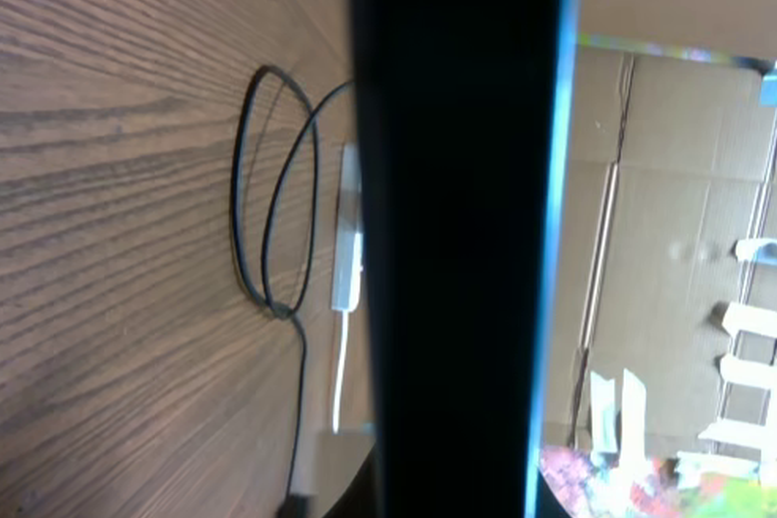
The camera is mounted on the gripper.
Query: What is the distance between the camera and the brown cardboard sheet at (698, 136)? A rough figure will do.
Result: Approximately 99 centimeters
